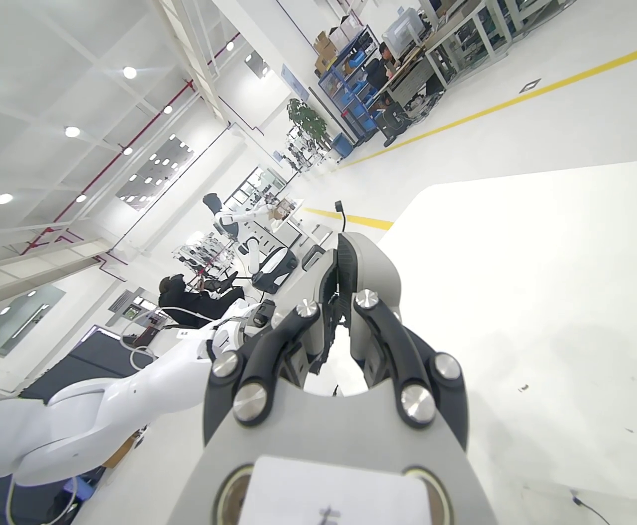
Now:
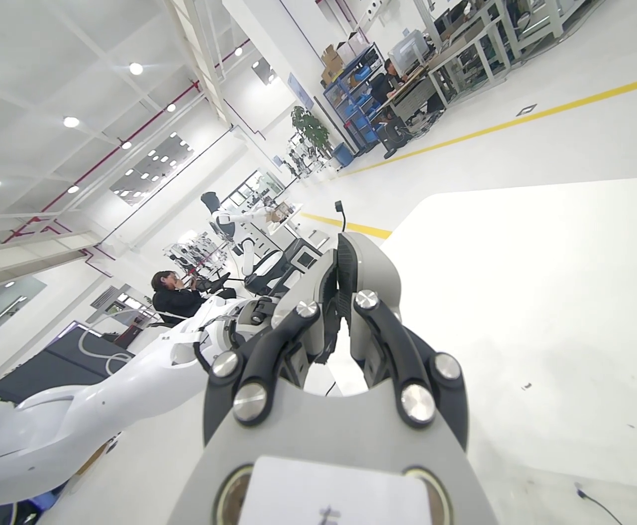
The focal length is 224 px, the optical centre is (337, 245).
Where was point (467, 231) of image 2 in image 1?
[465, 225]
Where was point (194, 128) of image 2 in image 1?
[193, 128]
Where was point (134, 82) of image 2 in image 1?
[129, 87]
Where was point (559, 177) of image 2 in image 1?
[566, 156]
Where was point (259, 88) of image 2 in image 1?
[254, 83]
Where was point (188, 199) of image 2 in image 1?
[192, 201]
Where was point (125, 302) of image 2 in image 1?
[141, 304]
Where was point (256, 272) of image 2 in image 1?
[262, 270]
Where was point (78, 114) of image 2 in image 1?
[78, 123]
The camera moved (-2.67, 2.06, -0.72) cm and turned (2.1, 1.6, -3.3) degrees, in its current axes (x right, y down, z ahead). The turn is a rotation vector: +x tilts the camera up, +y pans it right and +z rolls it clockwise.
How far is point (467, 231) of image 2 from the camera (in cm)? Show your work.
In image 1: (465, 225)
Lens distortion: small
Corrected for the turn = (465, 225) rotated by (-2.1, -1.6, 3.3) degrees = (457, 241)
Shift in x = 457 − 467 = -10 px
Pixels from centre = 457 − 337 = 120 px
Depth = (focal length × move right − pixels from centre × move ahead) ÷ shift = (224 × (-2.67) − 120 × (-0.72)) ÷ (-10) = (-598.08 − (-86.4)) ÷ (-10) = -511.68 ÷ (-10) = 51.2 cm
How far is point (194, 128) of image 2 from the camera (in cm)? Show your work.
In image 1: (193, 128)
Lens distortion: small
Corrected for the turn = (193, 128) rotated by (-2.1, -1.6, 3.3) degrees = (194, 128)
Shift in x = 194 − 194 = 0 px, too small to triangulate
Depth by eye ≈ 586.8 cm
